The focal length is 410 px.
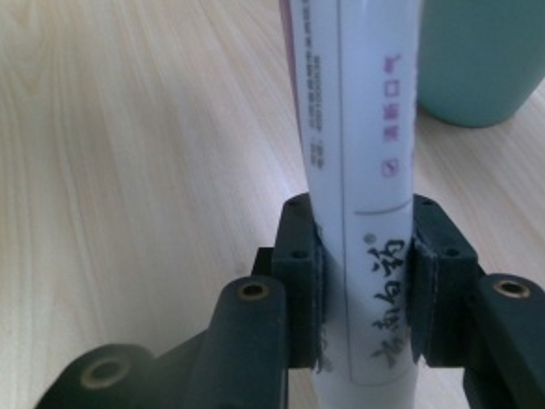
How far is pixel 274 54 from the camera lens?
0.267m

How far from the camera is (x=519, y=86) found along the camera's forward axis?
19.4cm

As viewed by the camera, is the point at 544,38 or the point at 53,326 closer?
the point at 544,38

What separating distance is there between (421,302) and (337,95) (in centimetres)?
4.3

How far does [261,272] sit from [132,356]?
3.1 cm

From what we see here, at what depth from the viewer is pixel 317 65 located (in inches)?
2.61

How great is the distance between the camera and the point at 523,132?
0.219 m

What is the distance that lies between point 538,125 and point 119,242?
240mm

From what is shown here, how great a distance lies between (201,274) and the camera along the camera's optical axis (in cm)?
19.5

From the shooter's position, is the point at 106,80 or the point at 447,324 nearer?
the point at 447,324

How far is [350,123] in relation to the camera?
0.221 feet

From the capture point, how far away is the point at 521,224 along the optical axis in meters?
0.190

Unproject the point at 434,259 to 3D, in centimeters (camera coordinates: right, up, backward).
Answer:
(3.0, -1.0, -7.2)

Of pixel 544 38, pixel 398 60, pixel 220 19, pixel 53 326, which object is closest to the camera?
pixel 398 60

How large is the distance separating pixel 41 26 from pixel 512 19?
303mm

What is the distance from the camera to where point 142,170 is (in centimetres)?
22.9

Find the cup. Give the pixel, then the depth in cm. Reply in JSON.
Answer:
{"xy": [493, 43], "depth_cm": 17.1}

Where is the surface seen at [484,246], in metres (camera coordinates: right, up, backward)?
(0.103, -0.021, -0.187)
